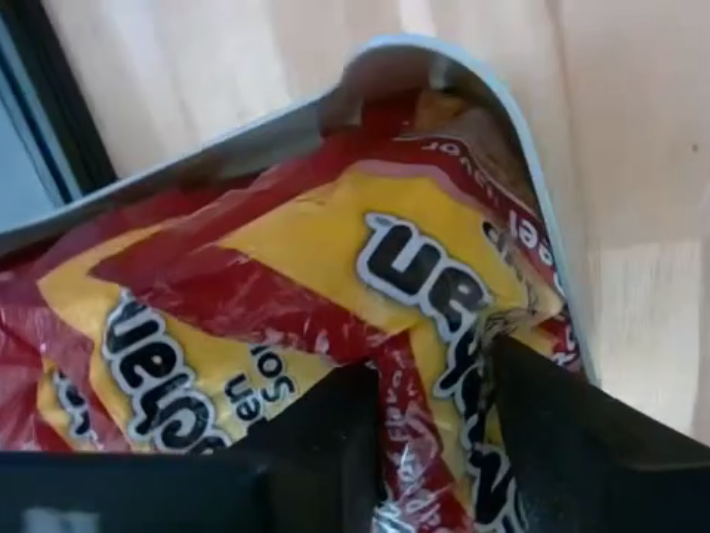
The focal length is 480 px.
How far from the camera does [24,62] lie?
20.6cm

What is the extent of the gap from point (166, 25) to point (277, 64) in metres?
0.051

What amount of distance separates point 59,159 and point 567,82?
20.3 centimetres

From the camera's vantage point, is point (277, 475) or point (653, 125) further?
point (653, 125)

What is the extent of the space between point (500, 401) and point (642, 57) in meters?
0.106

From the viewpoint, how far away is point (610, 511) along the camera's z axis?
56mm

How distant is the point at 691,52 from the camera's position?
124mm

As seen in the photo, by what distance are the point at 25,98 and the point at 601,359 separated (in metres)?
0.251

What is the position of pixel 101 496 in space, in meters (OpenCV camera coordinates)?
(-0.019, 0.018, 0.038)

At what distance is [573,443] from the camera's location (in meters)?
0.065

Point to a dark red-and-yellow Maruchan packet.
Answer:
(287, 282)

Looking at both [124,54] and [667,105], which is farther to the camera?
[124,54]

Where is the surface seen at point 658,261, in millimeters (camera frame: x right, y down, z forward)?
(97, -2, 144)

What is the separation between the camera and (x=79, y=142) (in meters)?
0.215

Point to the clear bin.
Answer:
(539, 193)

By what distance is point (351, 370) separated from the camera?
0.086 meters

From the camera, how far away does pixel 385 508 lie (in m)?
0.091

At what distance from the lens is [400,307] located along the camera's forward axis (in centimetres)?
9.1

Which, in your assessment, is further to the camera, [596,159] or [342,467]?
[596,159]
